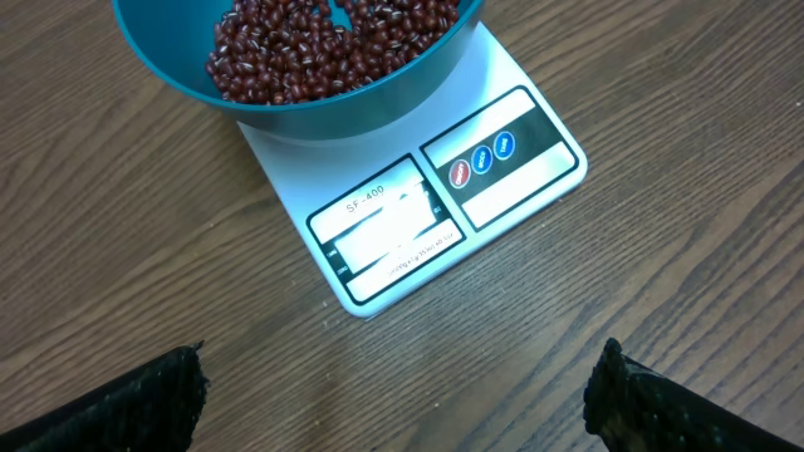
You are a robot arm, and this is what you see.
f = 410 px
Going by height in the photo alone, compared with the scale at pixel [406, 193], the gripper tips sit lower.
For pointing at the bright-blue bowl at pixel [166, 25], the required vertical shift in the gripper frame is up.
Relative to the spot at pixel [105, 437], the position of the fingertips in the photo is higher.
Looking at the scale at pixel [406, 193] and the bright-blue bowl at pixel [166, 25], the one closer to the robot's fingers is the scale.
